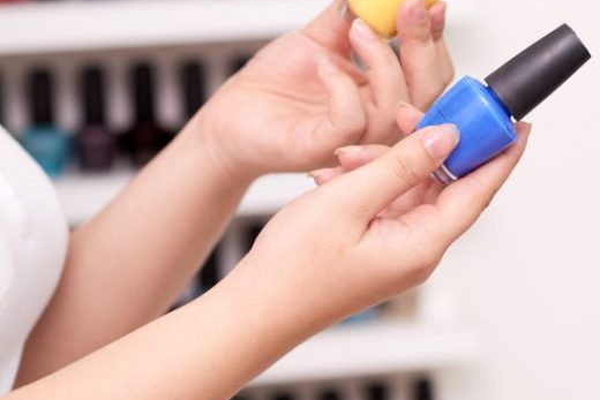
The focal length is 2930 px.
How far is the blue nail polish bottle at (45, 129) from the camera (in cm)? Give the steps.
Edges: (29, 72), (57, 176)
True span ≈ 8.6 cm
Span in the image = √((57 − 29)² + (176 − 72)²) = 108 px
Distance = focal length × true span ÷ span in the image = 2930 × 8.6 ÷ 108 = 233.3 cm
